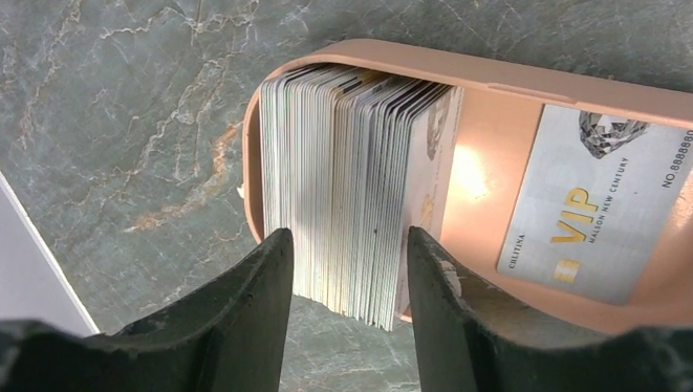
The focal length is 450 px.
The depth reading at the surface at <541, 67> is 0.163 metres.
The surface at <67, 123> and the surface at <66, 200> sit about 0.060 metres from each other.
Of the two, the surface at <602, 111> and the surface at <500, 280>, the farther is the surface at <500, 280>.
